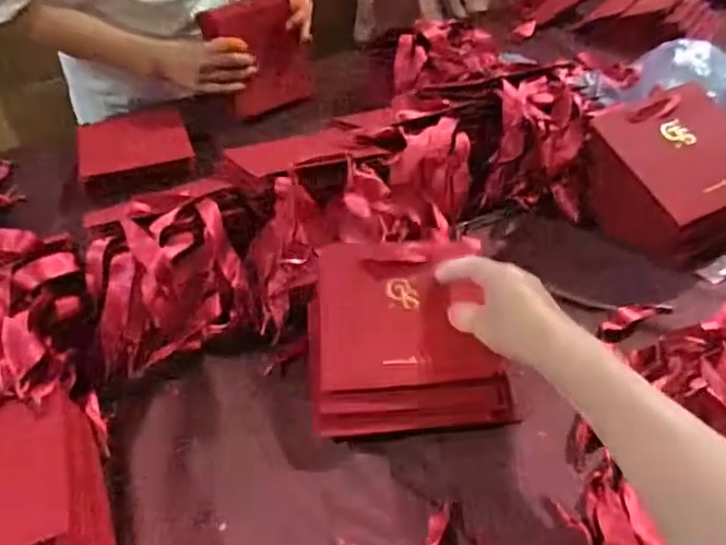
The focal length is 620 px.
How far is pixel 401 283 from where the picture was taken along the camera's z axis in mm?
545

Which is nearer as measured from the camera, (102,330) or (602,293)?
(102,330)

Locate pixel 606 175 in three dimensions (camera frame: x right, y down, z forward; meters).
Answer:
(0.250, -0.100, 0.641)

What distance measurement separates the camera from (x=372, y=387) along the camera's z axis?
1.684 ft

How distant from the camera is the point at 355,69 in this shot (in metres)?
0.974

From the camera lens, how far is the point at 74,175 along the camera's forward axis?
79.2 cm

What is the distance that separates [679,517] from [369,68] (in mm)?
796

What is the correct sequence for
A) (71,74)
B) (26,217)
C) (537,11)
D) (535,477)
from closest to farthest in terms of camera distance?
(535,477), (26,217), (71,74), (537,11)

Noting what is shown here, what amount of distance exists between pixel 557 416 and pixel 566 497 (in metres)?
0.068

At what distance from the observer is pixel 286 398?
0.538 metres

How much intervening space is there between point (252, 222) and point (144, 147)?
326mm

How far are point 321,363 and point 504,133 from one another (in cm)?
33.7

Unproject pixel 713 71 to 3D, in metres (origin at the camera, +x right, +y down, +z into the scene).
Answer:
(0.415, -0.238, 0.739)

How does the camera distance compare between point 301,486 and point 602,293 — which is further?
point 602,293

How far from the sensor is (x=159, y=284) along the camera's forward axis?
52.8 centimetres

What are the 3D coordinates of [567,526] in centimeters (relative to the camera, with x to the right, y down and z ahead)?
(14.1, 17.6, 43.6)

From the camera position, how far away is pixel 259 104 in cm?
93.2

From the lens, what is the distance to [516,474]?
1.549ft

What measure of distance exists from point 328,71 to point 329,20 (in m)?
0.547

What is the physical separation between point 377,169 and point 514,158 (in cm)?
16.7

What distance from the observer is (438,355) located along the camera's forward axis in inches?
20.61

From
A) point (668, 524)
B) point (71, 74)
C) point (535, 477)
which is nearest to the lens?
point (668, 524)
